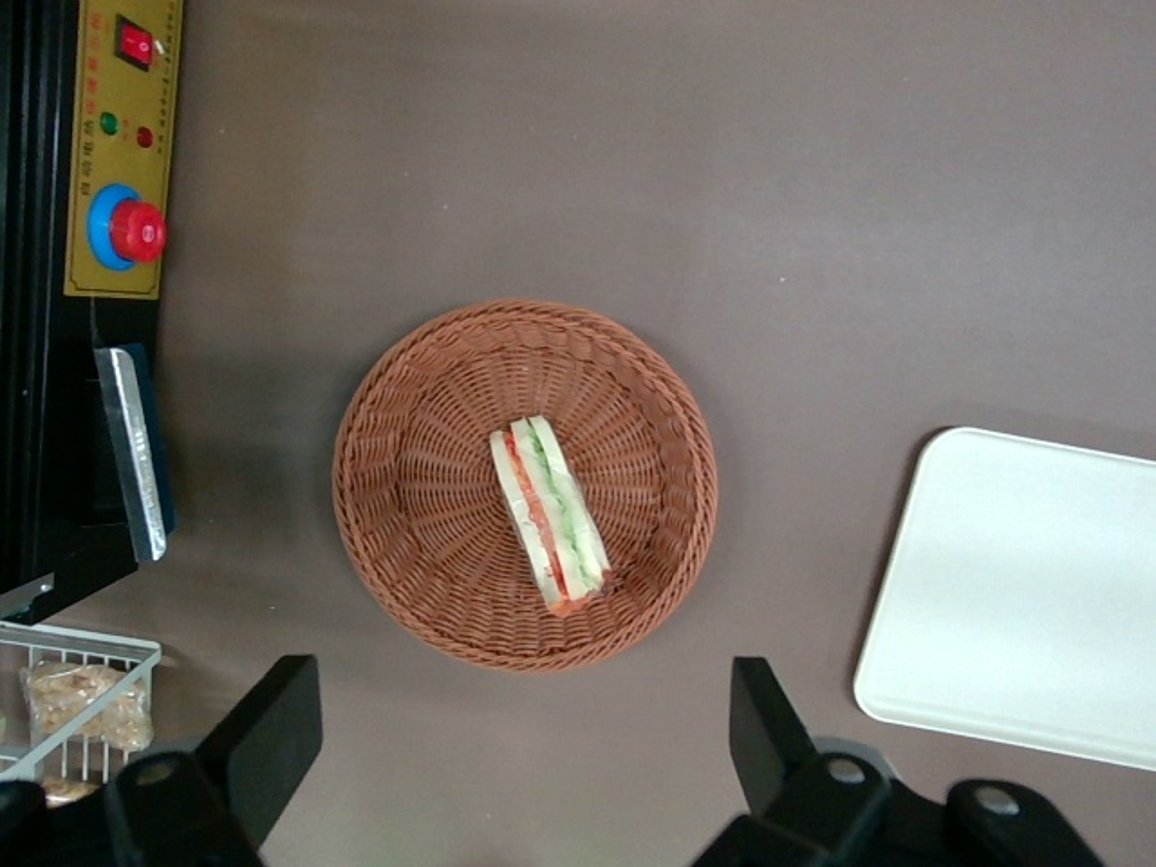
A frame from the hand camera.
Suppose the right arm holds the sandwich and the left arm holds the basket at <423, 519>, each across its width. Which arm has its fingers closer together, right arm or left arm?
Right arm.
Would a sticker reading 'bigger of the pair' be misplaced if it went on the sandwich rather than the basket at <423, 519>?
Yes.
